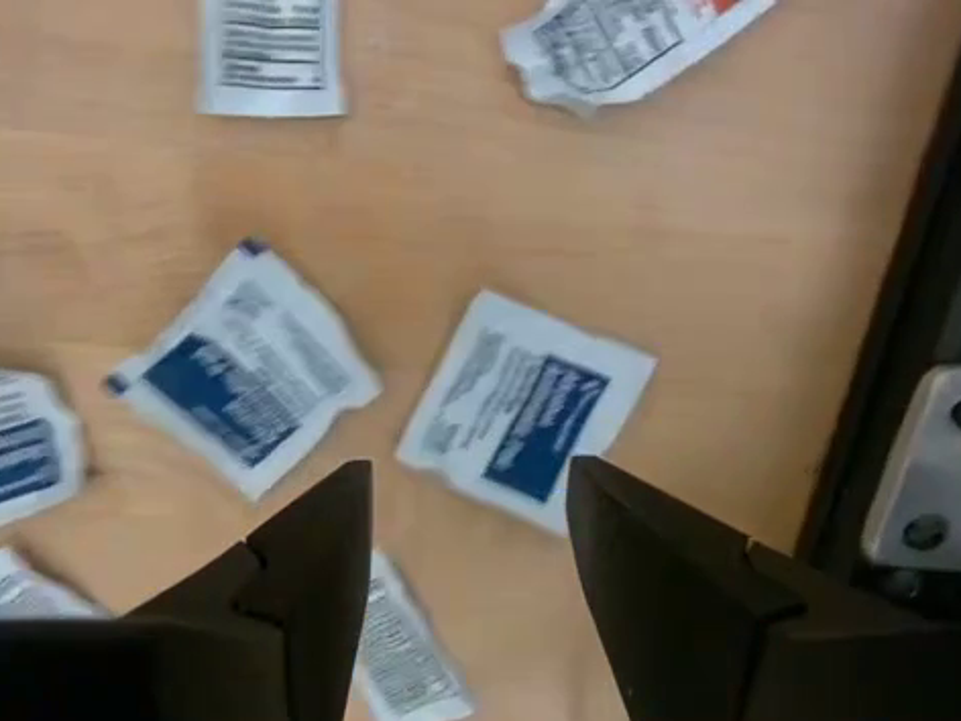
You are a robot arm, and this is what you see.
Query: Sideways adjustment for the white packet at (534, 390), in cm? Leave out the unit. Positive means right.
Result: 2.2
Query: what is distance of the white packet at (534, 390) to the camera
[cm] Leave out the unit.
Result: 16.8
